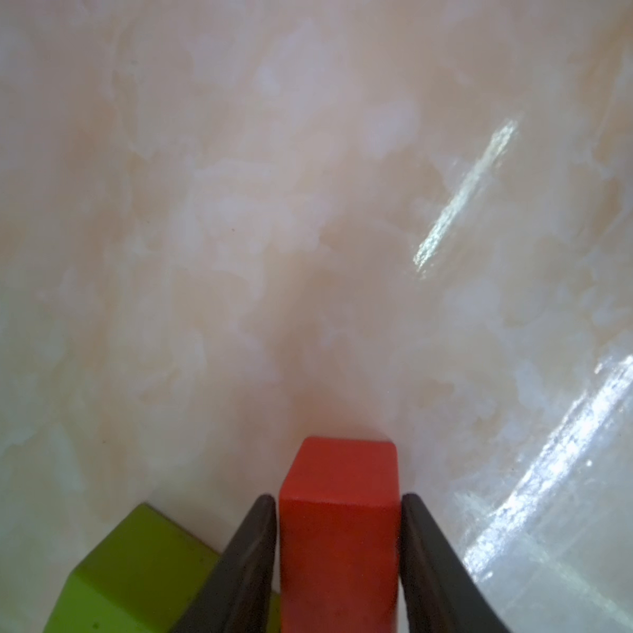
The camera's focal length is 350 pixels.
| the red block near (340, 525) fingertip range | 0.013 metres |
